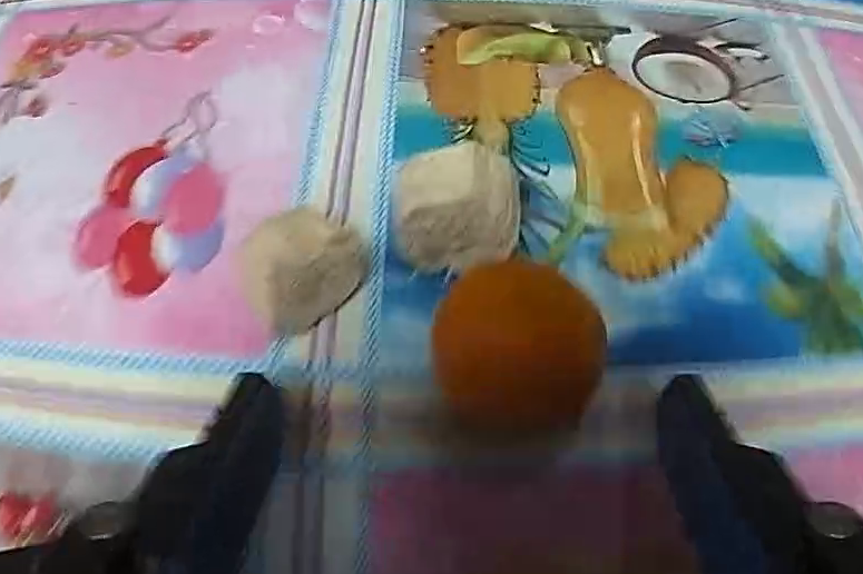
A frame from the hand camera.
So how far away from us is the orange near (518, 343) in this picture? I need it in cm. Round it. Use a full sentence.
From where the picture was taken, the orange near (518, 343) is about 11cm away.
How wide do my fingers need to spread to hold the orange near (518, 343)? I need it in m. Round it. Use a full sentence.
The span of the orange near (518, 343) from edge to edge is 0.03m.
